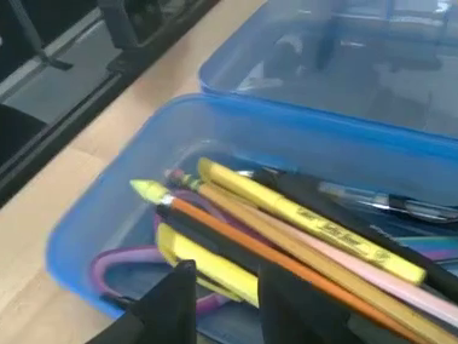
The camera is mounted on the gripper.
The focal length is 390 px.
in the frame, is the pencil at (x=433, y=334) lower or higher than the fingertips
lower
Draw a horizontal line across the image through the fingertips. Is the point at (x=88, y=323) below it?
yes
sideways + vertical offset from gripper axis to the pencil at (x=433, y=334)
right by 8.1 centimetres, then down by 3.8 centimetres
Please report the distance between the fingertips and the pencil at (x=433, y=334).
9.4 centimetres
